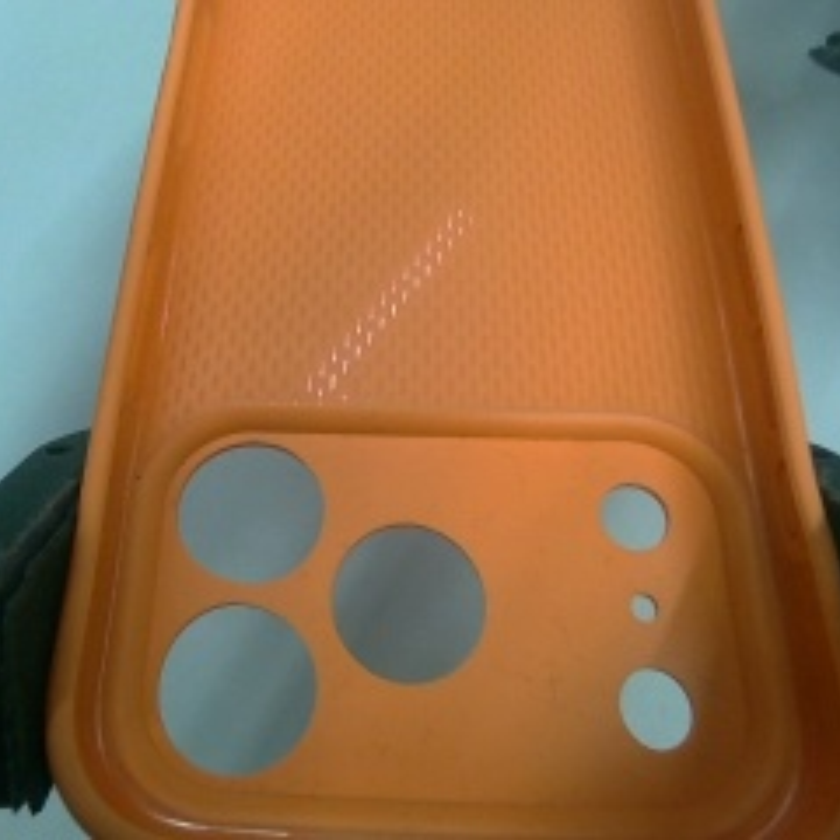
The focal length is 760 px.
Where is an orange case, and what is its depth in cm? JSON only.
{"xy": [453, 299], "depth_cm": 9.0}
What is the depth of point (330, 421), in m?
0.083
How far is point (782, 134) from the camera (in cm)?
19.6
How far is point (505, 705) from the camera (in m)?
0.073
